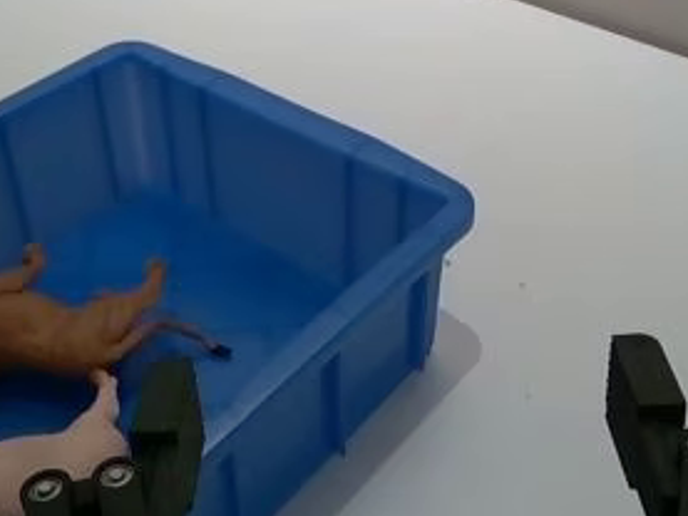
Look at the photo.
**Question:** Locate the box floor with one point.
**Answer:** (207, 274)

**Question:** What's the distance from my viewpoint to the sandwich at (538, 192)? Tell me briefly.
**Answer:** I can't see the sandwich here.

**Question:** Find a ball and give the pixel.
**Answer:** I don't see the ball anywhere in the frame.

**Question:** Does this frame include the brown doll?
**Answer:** Yes

